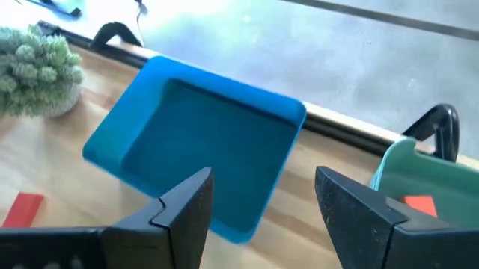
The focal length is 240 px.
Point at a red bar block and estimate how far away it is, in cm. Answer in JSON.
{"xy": [22, 213], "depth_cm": 35.0}
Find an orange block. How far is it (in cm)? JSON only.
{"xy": [420, 202], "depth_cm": 27.5}
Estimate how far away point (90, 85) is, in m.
0.448
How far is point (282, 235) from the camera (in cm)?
31.1
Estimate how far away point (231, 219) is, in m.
0.325
